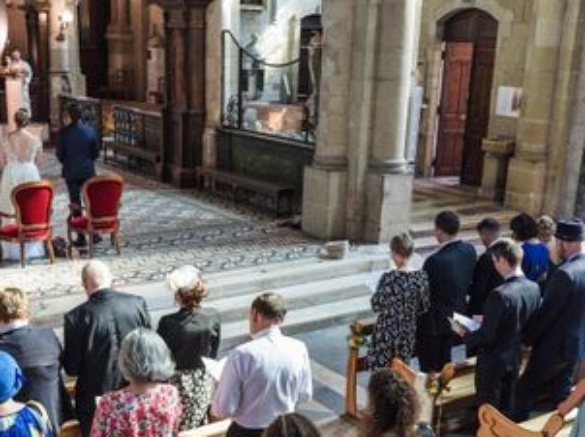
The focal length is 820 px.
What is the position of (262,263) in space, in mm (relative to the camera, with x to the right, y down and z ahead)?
(-345, 526, 9347)

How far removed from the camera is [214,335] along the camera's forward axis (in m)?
4.49

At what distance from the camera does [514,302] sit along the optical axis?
5288mm

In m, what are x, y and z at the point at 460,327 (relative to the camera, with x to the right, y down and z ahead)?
(1.14, 0.75, 5.60)

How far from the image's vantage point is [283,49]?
21167 millimetres

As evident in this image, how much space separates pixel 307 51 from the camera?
20.5m

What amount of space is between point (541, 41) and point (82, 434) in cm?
1074

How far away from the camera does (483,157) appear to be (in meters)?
15.3

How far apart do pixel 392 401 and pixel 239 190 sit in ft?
31.7

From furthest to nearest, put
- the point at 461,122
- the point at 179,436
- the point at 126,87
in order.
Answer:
the point at 126,87 > the point at 461,122 > the point at 179,436

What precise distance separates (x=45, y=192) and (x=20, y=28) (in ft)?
61.2

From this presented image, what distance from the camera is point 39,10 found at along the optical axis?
18662 millimetres

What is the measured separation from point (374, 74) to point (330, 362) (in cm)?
403

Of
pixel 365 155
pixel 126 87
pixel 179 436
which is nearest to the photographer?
pixel 179 436

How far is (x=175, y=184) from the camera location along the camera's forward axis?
45.9 ft

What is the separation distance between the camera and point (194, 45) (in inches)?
534

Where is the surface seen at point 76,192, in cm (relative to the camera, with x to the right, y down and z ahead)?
(-268, -31, 1019)

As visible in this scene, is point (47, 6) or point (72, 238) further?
point (47, 6)

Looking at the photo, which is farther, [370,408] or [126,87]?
[126,87]

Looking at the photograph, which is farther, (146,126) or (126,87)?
(126,87)

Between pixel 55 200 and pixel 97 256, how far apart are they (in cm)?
298

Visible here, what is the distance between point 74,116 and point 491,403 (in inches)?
244

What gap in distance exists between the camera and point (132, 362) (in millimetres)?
3517
